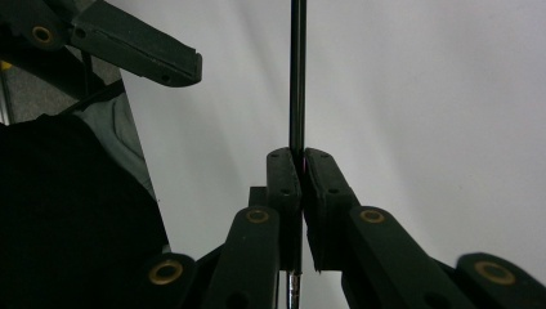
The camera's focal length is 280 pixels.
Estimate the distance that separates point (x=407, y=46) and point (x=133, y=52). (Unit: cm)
~17.3 cm
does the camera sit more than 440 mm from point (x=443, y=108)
No
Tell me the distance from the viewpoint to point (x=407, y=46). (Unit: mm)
~190 mm
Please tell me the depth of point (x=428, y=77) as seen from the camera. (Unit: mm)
~185 mm
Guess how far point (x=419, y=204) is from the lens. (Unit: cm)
~17.5 cm
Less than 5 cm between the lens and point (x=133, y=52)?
No
